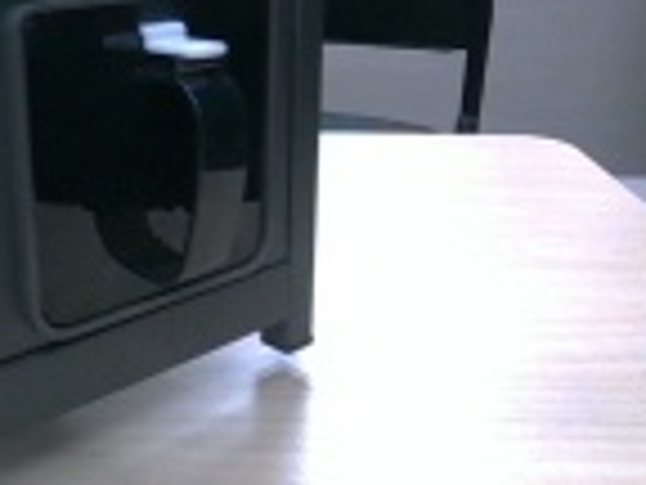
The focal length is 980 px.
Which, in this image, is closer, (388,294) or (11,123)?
(11,123)

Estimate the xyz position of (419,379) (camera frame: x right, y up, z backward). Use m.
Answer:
(0.026, -0.039, -0.302)

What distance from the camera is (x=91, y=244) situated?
218mm

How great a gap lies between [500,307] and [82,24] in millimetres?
200

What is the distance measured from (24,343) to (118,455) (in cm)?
5.1

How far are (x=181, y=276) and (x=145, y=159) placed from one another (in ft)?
0.11

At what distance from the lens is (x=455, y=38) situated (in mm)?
1049

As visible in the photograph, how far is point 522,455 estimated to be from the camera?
0.878 feet

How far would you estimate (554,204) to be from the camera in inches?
18.39

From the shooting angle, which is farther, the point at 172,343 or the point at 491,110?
the point at 491,110

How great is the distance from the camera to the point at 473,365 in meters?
0.31

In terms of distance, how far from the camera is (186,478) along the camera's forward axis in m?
0.24

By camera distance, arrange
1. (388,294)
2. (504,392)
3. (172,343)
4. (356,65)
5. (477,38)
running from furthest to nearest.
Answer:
(356,65)
(477,38)
(388,294)
(504,392)
(172,343)

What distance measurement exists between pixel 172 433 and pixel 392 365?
0.254ft

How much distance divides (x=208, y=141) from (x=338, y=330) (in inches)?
4.52

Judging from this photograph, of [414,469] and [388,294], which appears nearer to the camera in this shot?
[414,469]

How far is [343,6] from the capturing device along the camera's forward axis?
106.2 cm

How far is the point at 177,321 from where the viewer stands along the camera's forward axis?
24.5cm

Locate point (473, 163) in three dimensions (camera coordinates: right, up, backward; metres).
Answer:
(0.073, 0.041, -0.521)

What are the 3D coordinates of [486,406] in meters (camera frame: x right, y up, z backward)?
(0.043, -0.044, -0.290)

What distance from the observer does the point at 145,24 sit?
216mm

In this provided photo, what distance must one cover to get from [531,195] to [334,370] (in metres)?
0.21

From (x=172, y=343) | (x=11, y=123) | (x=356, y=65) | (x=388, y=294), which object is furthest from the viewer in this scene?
(x=356, y=65)
